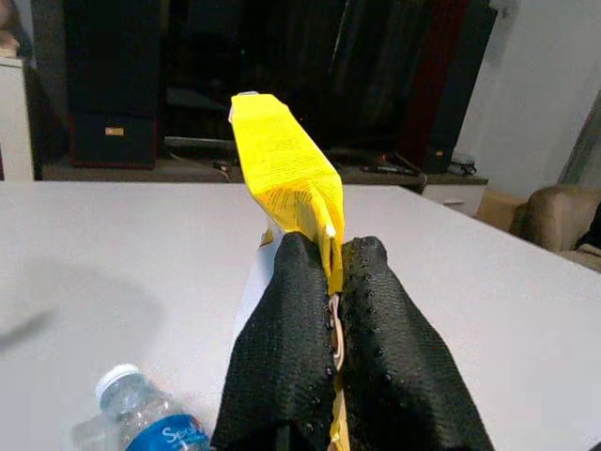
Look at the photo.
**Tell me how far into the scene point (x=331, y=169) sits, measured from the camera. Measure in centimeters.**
12.7 centimeters.

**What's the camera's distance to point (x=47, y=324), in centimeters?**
31.4 centimeters.

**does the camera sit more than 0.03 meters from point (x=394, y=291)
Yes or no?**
Yes.

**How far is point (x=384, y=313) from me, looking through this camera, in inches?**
2.7 inches.

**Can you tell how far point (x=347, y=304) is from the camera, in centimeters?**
7.5 centimeters.

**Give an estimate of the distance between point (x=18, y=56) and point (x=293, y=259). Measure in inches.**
50.1 inches.

